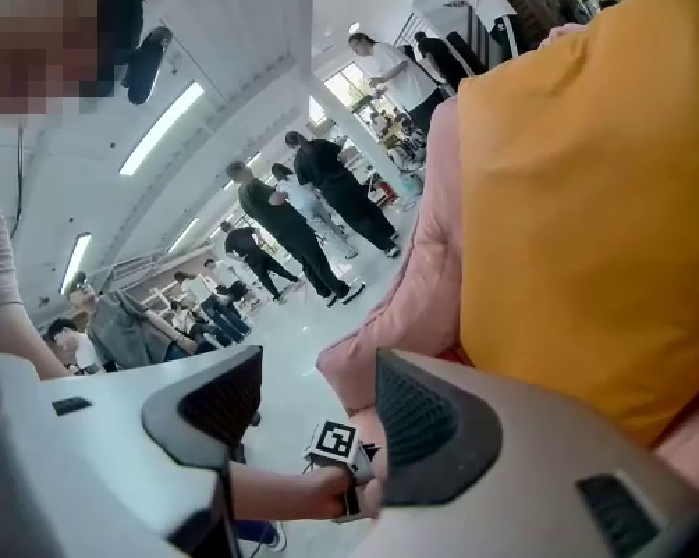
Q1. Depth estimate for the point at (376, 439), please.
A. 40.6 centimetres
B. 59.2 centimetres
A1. A

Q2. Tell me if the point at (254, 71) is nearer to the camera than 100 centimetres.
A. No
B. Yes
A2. A

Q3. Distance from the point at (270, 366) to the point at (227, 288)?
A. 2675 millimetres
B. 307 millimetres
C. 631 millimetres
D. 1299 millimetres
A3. A

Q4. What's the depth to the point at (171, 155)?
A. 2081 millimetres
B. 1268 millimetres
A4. A

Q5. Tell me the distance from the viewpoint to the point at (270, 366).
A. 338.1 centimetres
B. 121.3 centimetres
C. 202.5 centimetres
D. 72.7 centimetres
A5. C

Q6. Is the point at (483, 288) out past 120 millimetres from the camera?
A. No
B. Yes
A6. B

